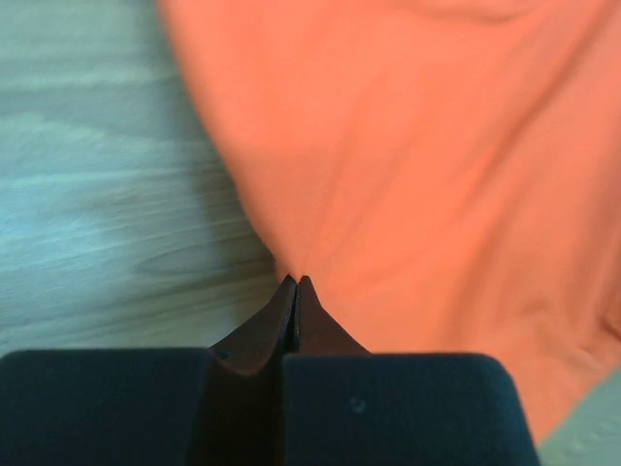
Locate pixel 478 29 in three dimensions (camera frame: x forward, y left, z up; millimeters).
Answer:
(234, -103, 130)

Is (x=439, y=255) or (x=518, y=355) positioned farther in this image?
(x=518, y=355)

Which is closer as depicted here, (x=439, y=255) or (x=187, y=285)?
(x=187, y=285)

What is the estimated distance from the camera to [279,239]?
0.190 metres

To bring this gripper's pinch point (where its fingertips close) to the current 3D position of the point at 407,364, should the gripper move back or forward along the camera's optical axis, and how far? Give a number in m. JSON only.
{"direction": "back", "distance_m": 0.117}

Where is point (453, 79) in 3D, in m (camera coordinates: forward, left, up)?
(0.230, -0.085, 0.097)

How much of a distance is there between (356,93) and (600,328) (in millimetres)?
266

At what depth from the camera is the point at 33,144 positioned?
6.16 inches

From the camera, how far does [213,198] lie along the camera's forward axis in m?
0.187

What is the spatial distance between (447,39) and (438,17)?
13 mm

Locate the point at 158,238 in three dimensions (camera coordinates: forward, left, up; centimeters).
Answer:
(17.8, 7.3, 0.0)

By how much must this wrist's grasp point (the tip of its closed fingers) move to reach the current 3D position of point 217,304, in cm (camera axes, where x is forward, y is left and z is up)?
(4.1, 4.2, -1.7)

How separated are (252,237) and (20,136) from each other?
107 mm

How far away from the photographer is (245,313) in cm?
19.6

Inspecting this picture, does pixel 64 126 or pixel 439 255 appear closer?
pixel 64 126

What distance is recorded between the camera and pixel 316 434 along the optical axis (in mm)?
29

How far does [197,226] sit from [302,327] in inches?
4.33

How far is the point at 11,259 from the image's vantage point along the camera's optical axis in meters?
0.155

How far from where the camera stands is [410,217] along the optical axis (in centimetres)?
22.5

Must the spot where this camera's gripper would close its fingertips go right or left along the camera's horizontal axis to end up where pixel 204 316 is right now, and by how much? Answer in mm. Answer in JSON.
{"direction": "left", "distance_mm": 48}

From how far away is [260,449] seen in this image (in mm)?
62

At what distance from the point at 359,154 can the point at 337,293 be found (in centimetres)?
7.7

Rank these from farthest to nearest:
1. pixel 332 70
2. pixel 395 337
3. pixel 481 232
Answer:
pixel 481 232, pixel 395 337, pixel 332 70

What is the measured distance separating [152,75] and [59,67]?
0.037m

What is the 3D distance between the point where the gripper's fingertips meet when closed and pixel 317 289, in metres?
0.054

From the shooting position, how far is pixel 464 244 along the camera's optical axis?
0.241 meters

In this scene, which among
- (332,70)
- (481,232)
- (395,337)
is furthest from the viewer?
(481,232)
